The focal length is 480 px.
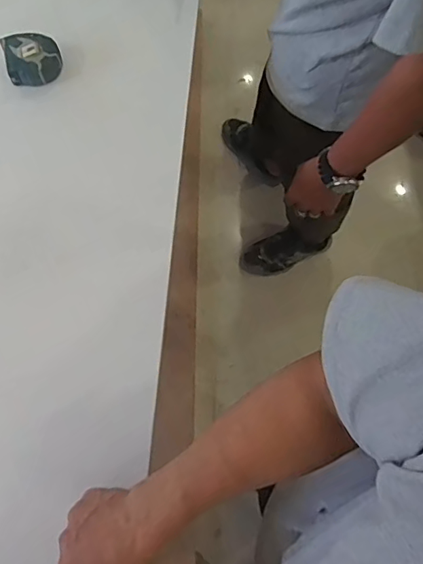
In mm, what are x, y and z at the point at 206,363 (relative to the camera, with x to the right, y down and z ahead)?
(-17, 216, 1410)

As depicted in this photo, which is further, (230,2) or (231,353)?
(230,2)

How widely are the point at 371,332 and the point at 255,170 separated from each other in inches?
53.29

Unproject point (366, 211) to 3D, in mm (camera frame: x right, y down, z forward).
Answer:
(512, -246, 1607)

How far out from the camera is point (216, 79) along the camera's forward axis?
189.3 cm

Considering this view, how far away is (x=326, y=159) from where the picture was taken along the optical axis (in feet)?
2.303

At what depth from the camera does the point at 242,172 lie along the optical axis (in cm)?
166.4

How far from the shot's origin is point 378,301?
0.996 ft

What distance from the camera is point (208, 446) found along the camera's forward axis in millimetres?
451

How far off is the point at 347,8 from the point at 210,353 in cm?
102.7

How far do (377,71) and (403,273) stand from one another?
1037 mm

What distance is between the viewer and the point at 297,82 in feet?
2.409

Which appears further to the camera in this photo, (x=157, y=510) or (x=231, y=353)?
(x=231, y=353)

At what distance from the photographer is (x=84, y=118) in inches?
31.40

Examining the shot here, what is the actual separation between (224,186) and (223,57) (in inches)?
24.43

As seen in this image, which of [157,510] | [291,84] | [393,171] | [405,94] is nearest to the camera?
[157,510]

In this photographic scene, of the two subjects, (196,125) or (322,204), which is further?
(196,125)

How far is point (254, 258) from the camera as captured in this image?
1.494m

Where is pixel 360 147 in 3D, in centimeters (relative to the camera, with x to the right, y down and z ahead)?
(20.2, -18.6, 64.1)

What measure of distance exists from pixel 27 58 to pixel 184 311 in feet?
2.899

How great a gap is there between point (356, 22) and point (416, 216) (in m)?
1.122

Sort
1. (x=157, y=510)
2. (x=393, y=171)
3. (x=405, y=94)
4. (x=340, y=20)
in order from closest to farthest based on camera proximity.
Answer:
(x=157, y=510), (x=405, y=94), (x=340, y=20), (x=393, y=171)

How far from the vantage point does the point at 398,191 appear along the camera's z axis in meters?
1.569
